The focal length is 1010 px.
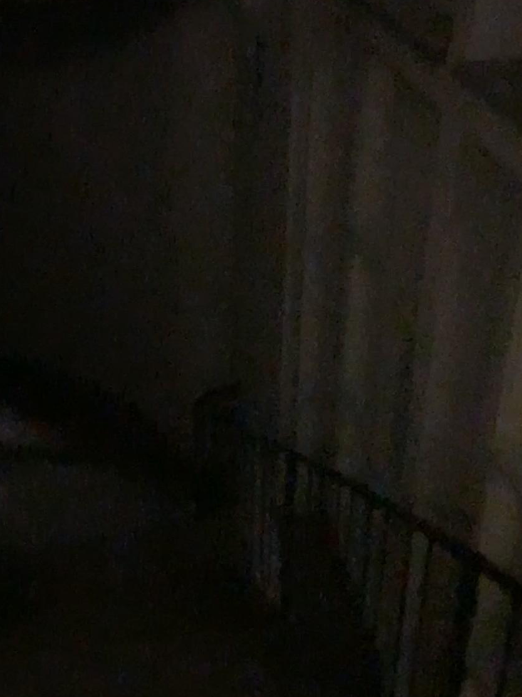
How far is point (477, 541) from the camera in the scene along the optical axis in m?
3.26

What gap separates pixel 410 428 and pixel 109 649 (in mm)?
1552

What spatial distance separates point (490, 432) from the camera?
3171 millimetres

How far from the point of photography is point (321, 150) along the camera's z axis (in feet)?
14.6

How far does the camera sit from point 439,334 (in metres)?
3.05

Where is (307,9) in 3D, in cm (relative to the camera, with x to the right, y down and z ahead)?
(20, -142, 421)

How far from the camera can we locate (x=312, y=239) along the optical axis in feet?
15.3

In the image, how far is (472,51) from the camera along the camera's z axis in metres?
2.62

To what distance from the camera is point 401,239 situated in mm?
3901

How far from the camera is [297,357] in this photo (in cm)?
496

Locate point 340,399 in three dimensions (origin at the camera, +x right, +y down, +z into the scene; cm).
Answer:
(36, 23, 458)

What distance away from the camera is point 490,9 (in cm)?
255

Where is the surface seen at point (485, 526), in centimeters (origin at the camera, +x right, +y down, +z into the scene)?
(71, 56, 321)
